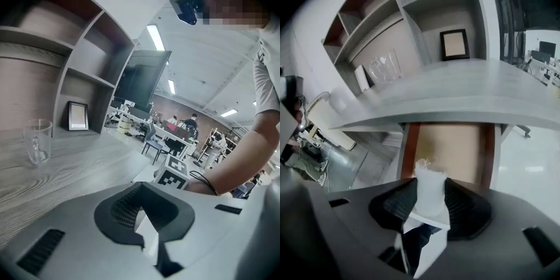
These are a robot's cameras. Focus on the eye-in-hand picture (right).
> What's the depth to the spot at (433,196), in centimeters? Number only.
9.4
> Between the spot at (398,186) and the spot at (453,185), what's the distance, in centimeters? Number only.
5.9
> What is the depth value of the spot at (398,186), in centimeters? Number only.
7.4
